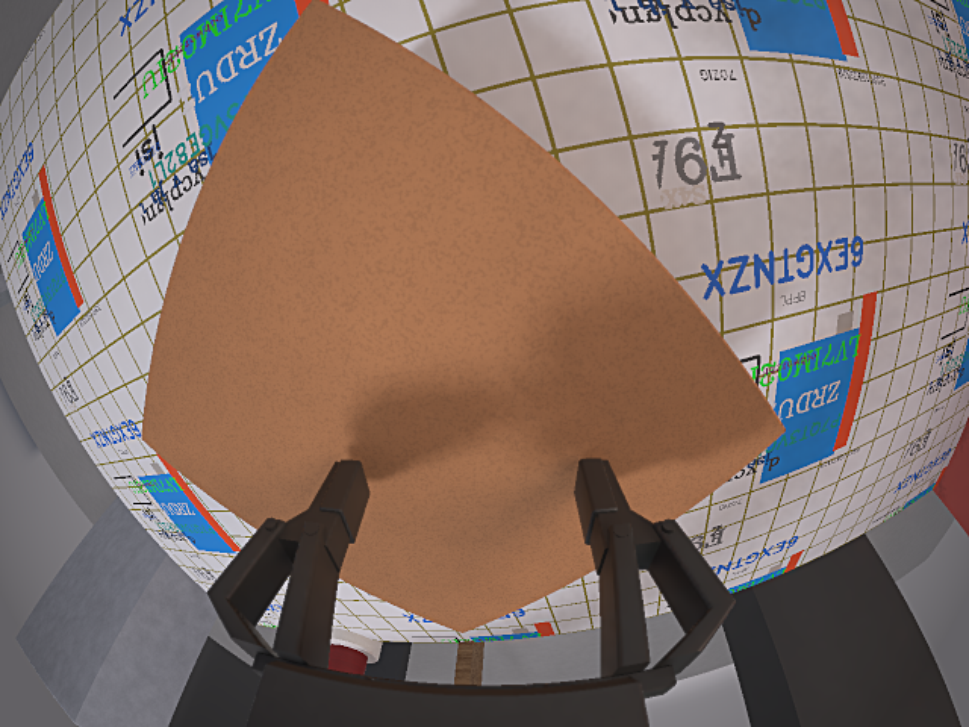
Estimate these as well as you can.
Question: Which way is the box at <429, 333>, left or right of the gripper jaws?
Options: left | right
Answer: left

Question: how much sideways and how much vertical for the gripper to target the spot at <830, 324>
Options: left: 243 mm; up: 34 mm | right: 243 mm; down: 34 mm | left: 243 mm; down: 34 mm | right: 243 mm; up: 34 mm
Answer: right: 243 mm; up: 34 mm

Question: Straight-line distance, gripper fingertips to the spot at <344, 394>?
Options: 53 mm | 104 mm
Answer: 53 mm

Question: Is the spot at <324, 190> leftwards compared to the claw?
Options: Yes | No
Answer: Yes

Question: distance camera the box at <429, 333>
Options: 214 mm | 399 mm | 115 mm | 62 mm
Answer: 115 mm

Question: Work out how far the spot at <830, 324> is from the camera's viewpoint.
Options: 195 mm | 365 mm | 1281 mm | 684 mm
Answer: 195 mm

